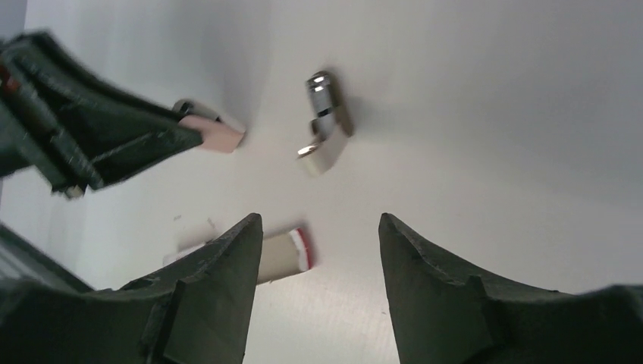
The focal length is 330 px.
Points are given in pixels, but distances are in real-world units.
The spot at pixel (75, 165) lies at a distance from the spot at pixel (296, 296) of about 19.7 centimetres.
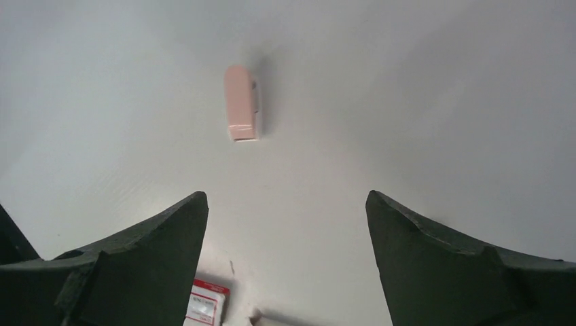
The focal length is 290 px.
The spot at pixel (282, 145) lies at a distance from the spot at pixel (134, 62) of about 18.3 centimetres.
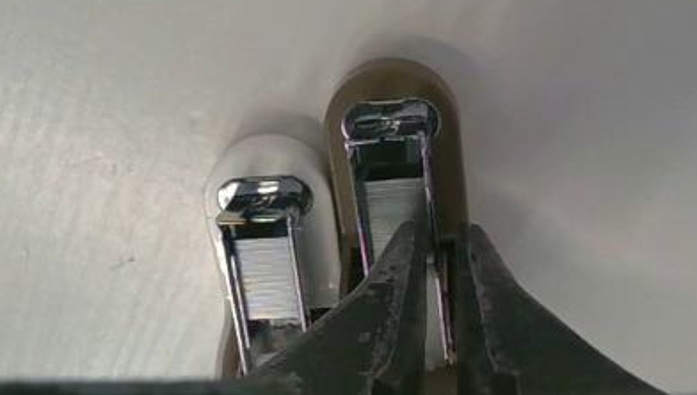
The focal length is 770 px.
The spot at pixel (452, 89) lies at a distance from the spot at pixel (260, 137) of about 4.2 centimetres.
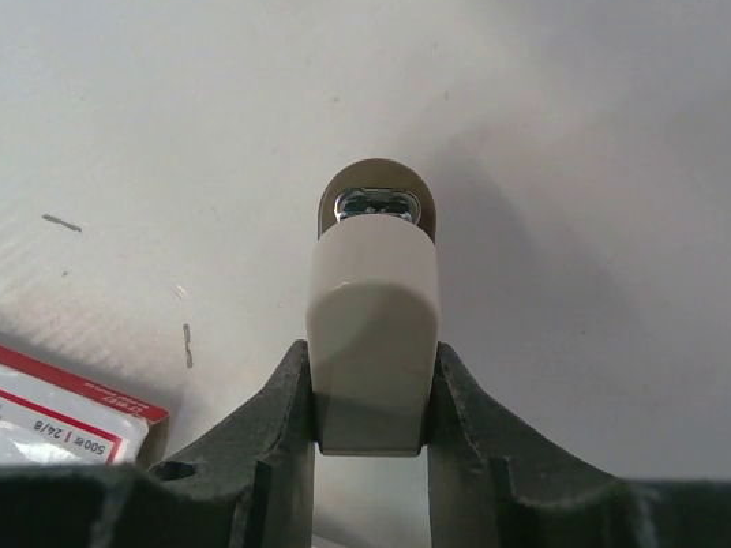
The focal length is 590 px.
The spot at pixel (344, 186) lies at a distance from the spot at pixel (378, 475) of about 8.1 centimetres.
